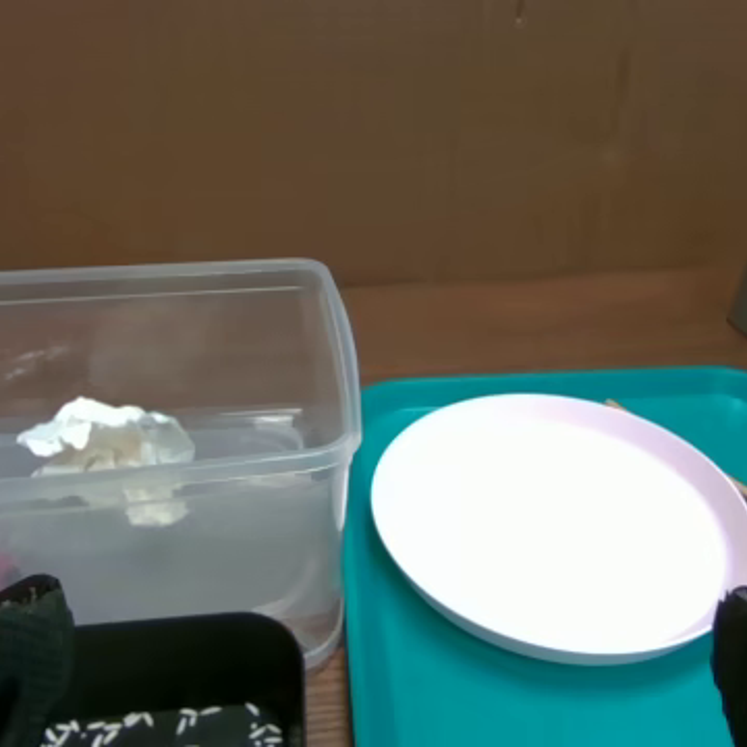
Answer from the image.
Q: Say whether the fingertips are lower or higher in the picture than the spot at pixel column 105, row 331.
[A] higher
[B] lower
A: [B] lower
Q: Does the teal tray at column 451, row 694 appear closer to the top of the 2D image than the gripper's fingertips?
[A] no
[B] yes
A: [A] no
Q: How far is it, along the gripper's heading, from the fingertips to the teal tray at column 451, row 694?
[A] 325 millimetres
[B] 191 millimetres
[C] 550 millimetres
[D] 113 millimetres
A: [D] 113 millimetres
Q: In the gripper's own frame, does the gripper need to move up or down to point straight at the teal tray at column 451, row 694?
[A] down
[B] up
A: [A] down
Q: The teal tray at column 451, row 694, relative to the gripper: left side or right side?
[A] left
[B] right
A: [B] right
